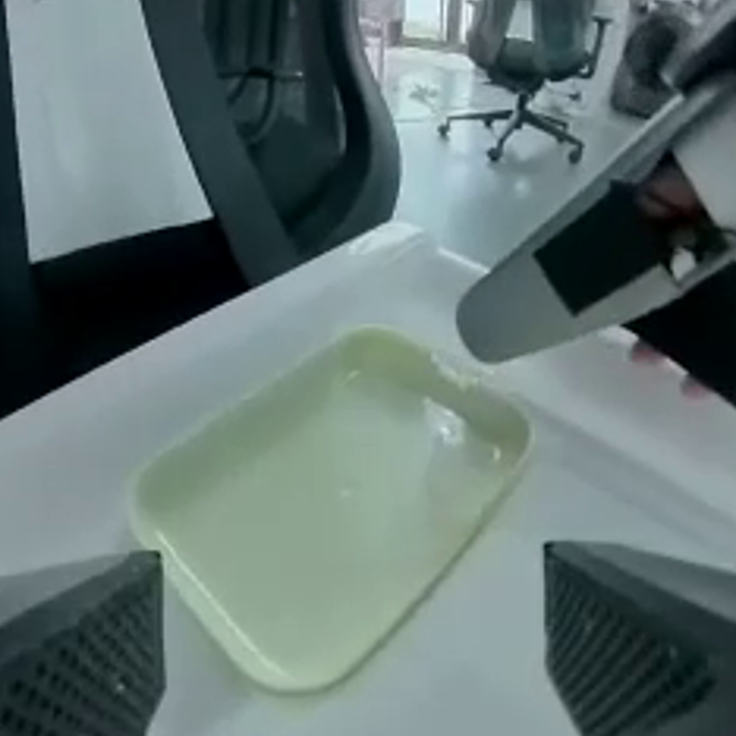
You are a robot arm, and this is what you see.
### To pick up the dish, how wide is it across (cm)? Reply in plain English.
The real-world width of the dish is close to 8.3 centimeters.

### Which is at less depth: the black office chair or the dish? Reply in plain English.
Weighing the black office chair against the dish for camera distance, the nearer is the dish.

